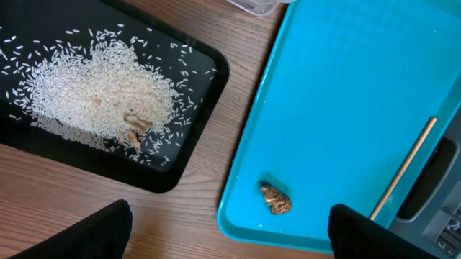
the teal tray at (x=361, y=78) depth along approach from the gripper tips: 24.9cm
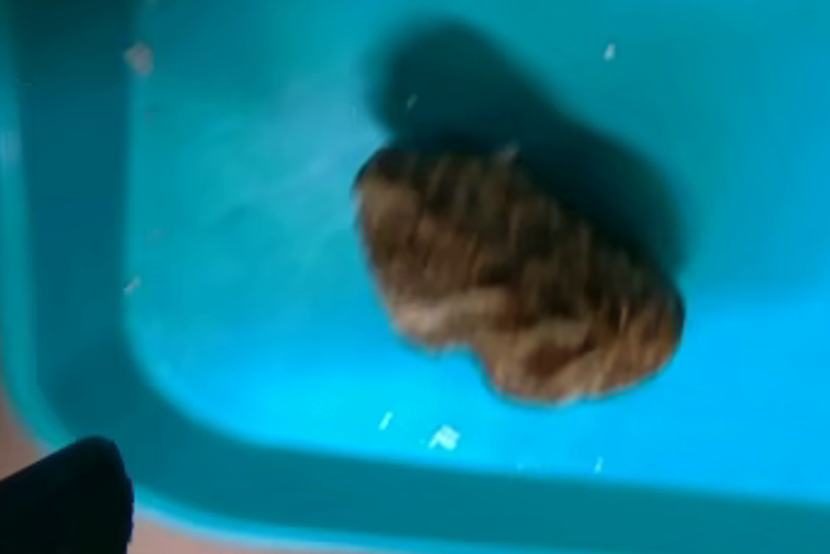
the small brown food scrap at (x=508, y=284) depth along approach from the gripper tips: 2.3cm
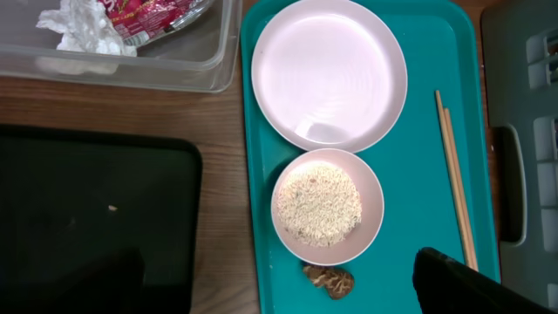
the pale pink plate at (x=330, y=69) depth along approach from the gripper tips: 28.7cm
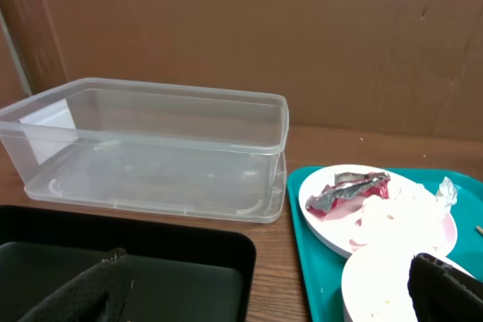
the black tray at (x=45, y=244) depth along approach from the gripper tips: 15.5cm
